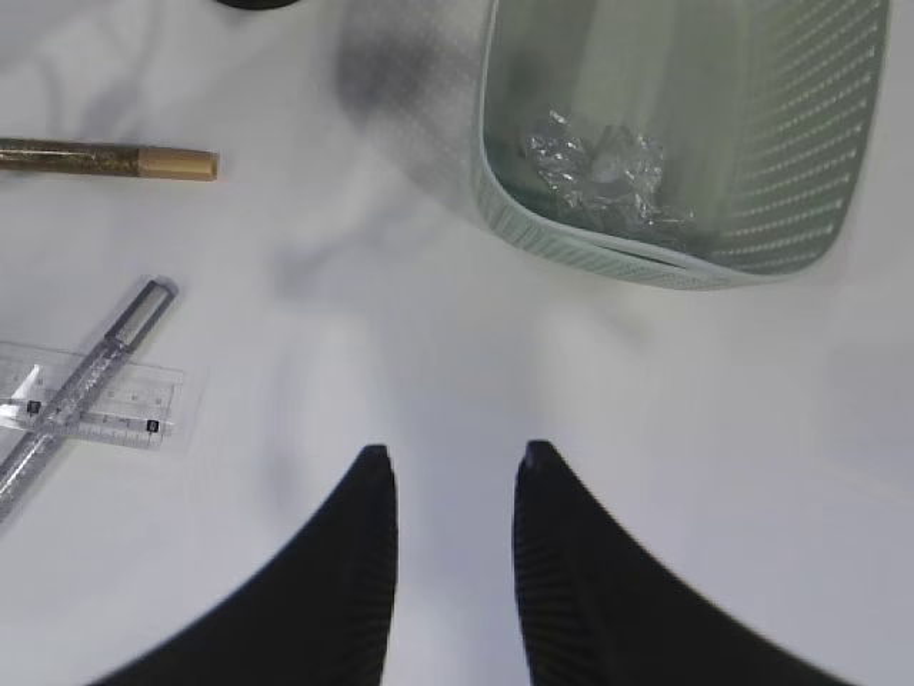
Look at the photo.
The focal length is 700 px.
Query: which way to nudge the arm for the silver glitter glue pen, left or right
Options: left | right
Result: left
Query: lateral offset of the ruler from the gripper fingers?
Options: left by 14 centimetres | right by 14 centimetres
Result: left by 14 centimetres
Query: Along the gripper's axis, how far is the silver glitter glue pen ahead of the jaws?
Options: 8 centimetres | 31 centimetres | 15 centimetres | 4 centimetres
Result: 15 centimetres
Query: Give me the depth of the ruler.
Options: 19 centimetres | 88 centimetres | 53 centimetres | 31 centimetres
Result: 31 centimetres
